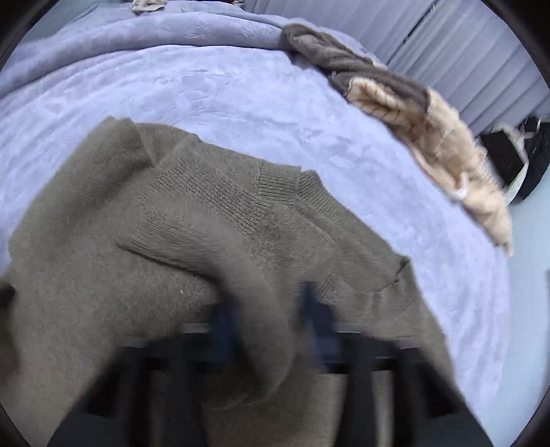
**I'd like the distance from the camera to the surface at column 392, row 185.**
20.0 centimetres

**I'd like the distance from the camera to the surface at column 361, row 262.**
15.5 centimetres

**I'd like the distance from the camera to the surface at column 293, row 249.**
14.4 centimetres

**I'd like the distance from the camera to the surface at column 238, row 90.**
21.3 centimetres

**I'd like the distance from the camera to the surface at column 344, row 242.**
15.7 centimetres

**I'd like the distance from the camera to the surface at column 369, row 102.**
28.0 centimetres

